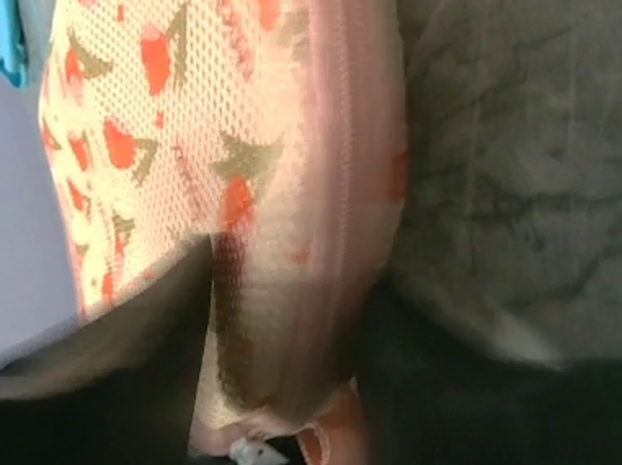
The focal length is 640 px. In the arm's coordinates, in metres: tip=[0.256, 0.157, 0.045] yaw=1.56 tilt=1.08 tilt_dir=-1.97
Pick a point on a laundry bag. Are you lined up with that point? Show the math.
Laundry bag: pixel (224, 84)
Spot straight below the gripper: (395, 210)
Offset right in the image ~ -0.010 m
Offset up in the image ~ 0.040 m
Image right, in the arm's axes = (cos(yaw), sin(yaw)) = (cos(1.56), sin(1.56)) = (0.011, 1.000)
Image up, in the arm's axes = (-sin(yaw), cos(yaw)) = (-1.000, 0.011)
Move = offset right * image right + offset up * image up = -0.010 * (0.011, 1.000) + 0.040 * (-1.000, 0.011) = (-0.040, -0.010) m
New position = tip + move = (0.256, 0.157) + (-0.040, -0.010) = (0.216, 0.147) m
Length of the move = sqrt((-0.040)**2 + (-0.010)**2) = 0.041 m
Lined up (within 0.02 m)? 0.041 >= 0.02, so no
